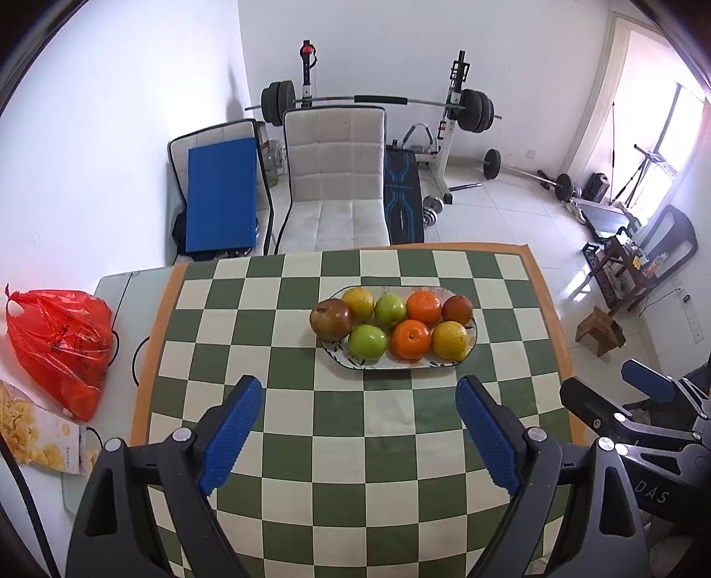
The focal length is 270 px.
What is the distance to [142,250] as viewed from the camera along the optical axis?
2.495 ft

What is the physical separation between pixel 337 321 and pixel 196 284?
0.356m

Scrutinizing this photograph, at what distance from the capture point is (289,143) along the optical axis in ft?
3.023

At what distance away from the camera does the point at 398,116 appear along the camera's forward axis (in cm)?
174.1

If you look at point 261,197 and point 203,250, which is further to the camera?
point 261,197

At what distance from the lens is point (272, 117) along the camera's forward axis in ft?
4.366

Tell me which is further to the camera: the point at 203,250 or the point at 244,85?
the point at 244,85

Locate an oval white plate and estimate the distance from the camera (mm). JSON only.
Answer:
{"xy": [400, 365], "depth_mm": 427}

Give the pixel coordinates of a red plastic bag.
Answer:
(60,347)

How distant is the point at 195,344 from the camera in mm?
457

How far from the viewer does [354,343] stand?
416 millimetres

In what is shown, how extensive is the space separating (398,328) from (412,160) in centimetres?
172.3

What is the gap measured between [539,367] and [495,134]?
233.4 centimetres

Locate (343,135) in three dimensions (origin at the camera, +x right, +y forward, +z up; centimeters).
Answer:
(-5.5, 91.9, 64.6)

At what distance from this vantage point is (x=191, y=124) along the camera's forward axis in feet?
3.061

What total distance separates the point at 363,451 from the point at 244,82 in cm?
226.4

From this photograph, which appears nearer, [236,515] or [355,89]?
[236,515]

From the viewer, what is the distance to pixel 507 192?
200.9cm

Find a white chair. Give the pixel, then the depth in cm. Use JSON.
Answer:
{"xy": [336, 177], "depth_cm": 106.1}

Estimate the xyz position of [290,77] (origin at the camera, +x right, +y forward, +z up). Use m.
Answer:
(-0.492, 1.461, 1.658)
